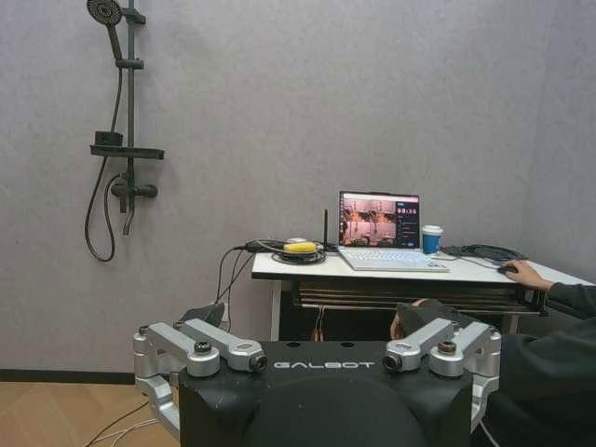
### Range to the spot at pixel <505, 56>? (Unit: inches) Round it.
Around 64 inches.

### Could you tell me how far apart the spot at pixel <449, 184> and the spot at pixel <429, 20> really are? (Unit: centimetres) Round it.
Around 73 centimetres.

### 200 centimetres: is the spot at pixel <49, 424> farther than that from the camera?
No.

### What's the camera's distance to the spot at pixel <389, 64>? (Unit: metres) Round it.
Around 1.61 metres.

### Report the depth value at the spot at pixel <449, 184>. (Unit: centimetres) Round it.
Around 170 centimetres.

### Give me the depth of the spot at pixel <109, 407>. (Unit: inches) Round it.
Around 62 inches.

